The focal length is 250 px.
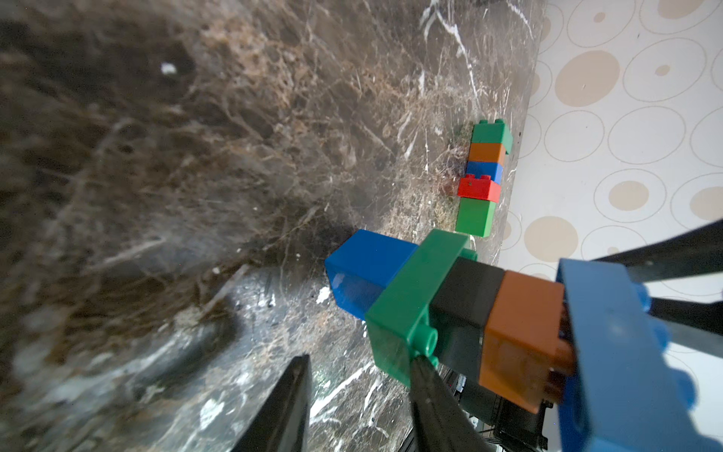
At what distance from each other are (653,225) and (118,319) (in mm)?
805

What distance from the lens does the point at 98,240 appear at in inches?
2.52

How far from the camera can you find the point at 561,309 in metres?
0.087

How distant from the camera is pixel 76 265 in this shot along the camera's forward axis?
62 millimetres

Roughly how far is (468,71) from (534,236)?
1.789 ft

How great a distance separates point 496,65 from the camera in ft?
1.040

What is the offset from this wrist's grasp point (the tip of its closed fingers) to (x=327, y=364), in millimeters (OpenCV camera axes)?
(-18, 26, 55)

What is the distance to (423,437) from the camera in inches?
2.86

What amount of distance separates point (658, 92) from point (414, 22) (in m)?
0.666

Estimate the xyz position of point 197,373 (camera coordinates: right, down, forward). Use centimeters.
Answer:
(-5.7, 4.9, 9.0)

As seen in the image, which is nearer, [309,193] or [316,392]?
[309,193]

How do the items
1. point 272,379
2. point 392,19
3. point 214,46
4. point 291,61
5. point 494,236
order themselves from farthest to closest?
point 494,236 > point 392,19 > point 272,379 > point 291,61 > point 214,46

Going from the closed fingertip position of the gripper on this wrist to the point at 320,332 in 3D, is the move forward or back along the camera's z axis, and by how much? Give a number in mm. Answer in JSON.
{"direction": "forward", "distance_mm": 44}

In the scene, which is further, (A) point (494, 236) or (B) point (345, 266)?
(A) point (494, 236)

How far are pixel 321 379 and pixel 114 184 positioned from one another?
13.1 cm

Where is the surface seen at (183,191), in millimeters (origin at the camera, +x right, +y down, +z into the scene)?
(-53, -10, 77)

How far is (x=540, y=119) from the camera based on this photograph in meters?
0.611

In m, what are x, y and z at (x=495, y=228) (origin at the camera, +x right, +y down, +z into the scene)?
(0.281, 0.004, 0.518)

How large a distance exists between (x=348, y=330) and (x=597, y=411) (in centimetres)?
12.0

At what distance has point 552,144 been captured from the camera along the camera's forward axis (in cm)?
60.3

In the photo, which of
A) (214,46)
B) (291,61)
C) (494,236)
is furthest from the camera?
(494,236)

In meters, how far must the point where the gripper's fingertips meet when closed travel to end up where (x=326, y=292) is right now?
0.049

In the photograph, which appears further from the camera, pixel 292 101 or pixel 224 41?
pixel 292 101

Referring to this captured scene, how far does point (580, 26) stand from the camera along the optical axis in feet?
1.829

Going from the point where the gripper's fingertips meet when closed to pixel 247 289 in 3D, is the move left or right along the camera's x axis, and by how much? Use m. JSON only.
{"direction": "left", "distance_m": 0.044}

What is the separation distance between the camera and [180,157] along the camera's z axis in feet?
0.246

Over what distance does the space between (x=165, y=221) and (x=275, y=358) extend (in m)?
0.075
